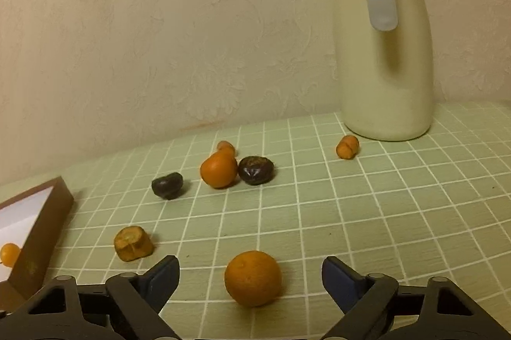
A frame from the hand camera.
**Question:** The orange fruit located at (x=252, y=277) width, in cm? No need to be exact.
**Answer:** Around 4 centimeters, I'd say.

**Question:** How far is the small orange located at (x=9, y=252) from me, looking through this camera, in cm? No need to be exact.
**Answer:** Roughly 26 centimeters from the viewpoint.

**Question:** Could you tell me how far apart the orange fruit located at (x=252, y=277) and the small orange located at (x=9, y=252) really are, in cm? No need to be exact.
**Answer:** 31 centimeters

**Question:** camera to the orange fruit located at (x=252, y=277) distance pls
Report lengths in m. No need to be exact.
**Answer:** 0.18 meters, roughly.

